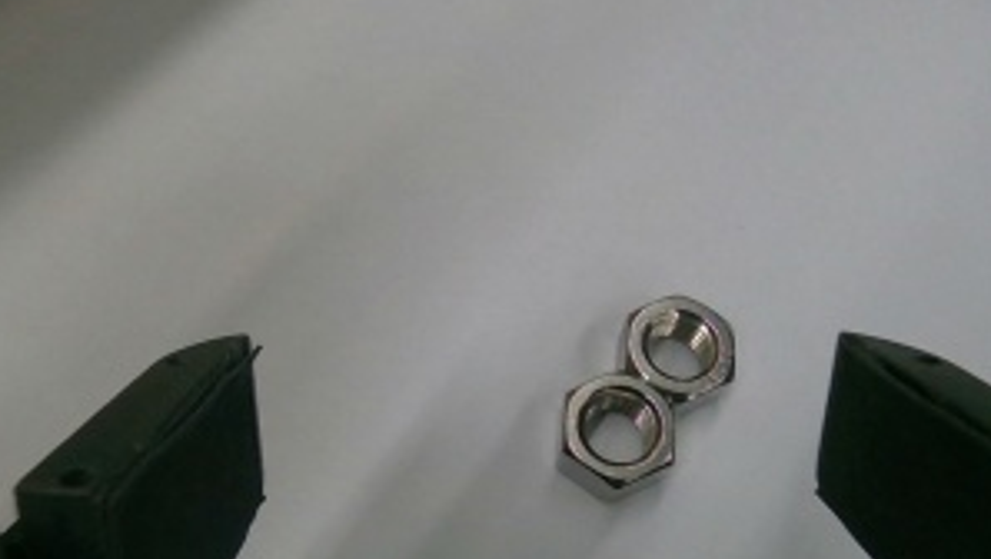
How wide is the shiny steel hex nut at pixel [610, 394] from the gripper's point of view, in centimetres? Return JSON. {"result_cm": 2.1}
